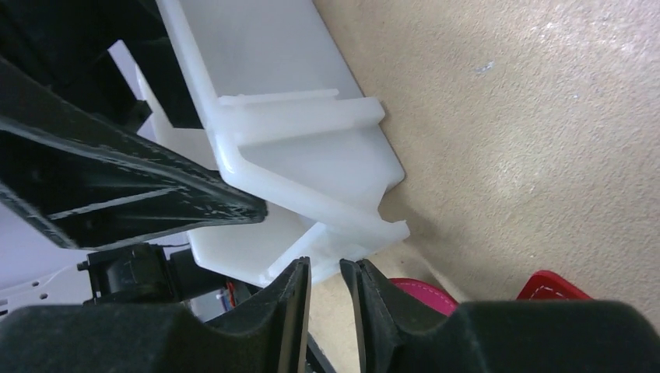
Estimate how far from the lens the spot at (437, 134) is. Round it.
13 centimetres.
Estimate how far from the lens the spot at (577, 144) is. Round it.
9 centimetres.
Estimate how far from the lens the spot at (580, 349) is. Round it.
3 centimetres.
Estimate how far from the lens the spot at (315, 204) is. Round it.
12 centimetres.
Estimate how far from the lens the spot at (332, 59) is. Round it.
16 centimetres.
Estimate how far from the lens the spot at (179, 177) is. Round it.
13 centimetres.
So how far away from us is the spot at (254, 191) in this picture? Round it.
11 centimetres.
